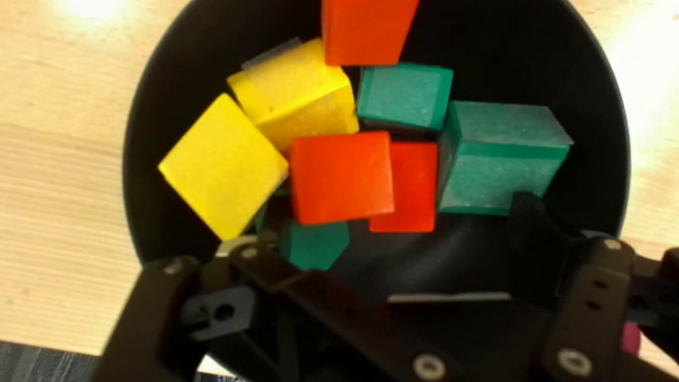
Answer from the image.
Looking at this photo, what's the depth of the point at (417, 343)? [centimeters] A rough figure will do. 7
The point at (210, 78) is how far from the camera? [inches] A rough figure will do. 6
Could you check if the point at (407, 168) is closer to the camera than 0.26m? Yes.
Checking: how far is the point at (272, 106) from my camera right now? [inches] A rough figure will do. 6
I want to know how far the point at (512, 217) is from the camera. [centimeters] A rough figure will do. 16
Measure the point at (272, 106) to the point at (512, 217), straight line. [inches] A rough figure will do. 4
